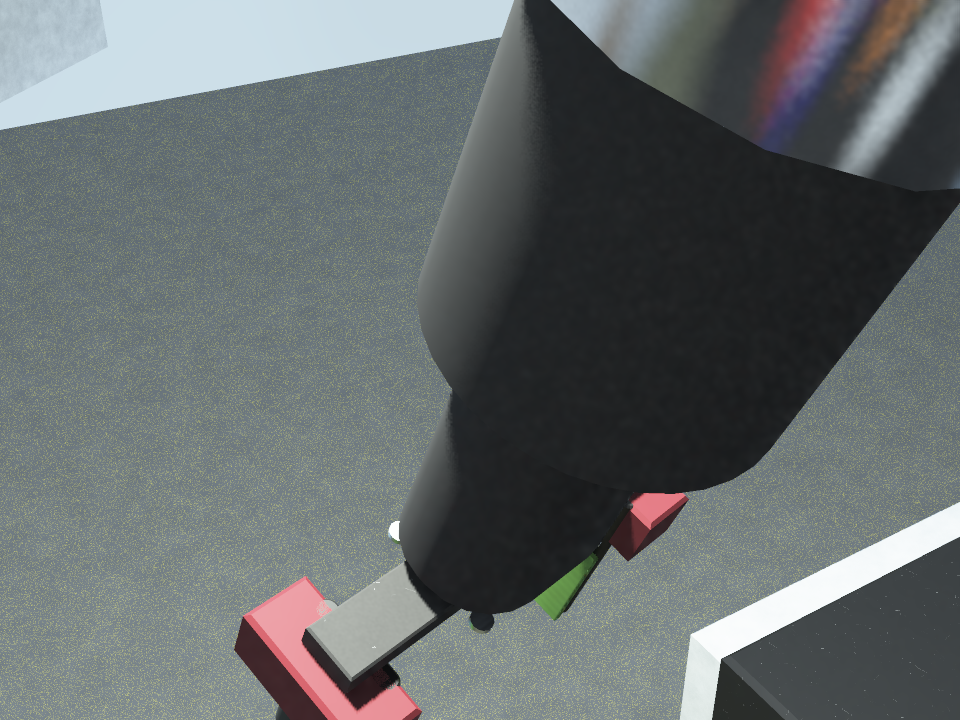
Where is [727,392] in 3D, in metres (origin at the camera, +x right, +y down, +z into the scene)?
(0.034, 0.004, 0.158)

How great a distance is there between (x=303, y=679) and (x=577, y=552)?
0.057 m

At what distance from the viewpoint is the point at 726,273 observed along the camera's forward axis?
5.56 inches

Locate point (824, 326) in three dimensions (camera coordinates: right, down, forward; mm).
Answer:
(45, -4, 152)

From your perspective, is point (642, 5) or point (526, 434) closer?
point (642, 5)

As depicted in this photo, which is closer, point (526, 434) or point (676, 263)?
point (676, 263)

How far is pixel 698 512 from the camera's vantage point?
2102 millimetres

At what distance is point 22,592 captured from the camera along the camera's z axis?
1933mm

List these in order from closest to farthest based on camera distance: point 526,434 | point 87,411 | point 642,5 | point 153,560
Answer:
point 642,5
point 526,434
point 153,560
point 87,411

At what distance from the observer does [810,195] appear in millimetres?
132

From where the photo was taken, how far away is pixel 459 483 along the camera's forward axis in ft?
0.661

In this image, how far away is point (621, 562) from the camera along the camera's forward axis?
199.0cm

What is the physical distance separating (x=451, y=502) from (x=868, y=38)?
118mm

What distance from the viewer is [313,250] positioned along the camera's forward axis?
3000 millimetres

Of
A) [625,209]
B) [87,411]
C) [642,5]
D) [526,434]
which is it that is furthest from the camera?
[87,411]

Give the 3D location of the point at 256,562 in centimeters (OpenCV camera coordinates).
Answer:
(-38.5, 34.8, 199.3)

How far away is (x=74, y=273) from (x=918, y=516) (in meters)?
2.039

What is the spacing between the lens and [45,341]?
8.592 feet

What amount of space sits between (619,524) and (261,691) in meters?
1.594

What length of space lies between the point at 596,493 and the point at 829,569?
5.072ft

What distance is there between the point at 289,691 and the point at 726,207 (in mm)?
133

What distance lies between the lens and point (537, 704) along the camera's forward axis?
1.727 meters

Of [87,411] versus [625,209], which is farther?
[87,411]
